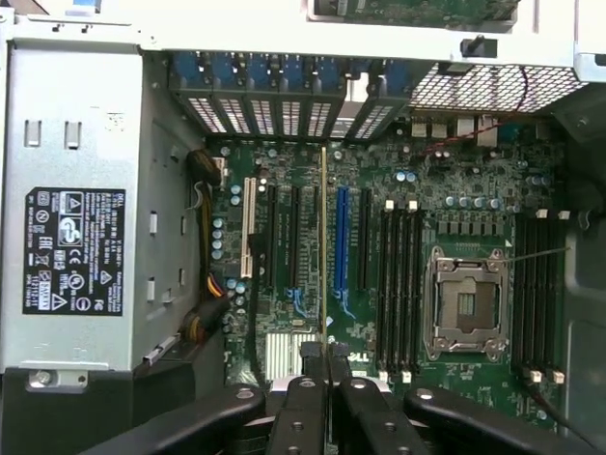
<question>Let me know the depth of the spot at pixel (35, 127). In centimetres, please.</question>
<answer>19 cm</answer>
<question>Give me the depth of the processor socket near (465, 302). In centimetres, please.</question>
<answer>34 cm</answer>
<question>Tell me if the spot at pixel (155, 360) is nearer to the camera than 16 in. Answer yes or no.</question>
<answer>yes</answer>
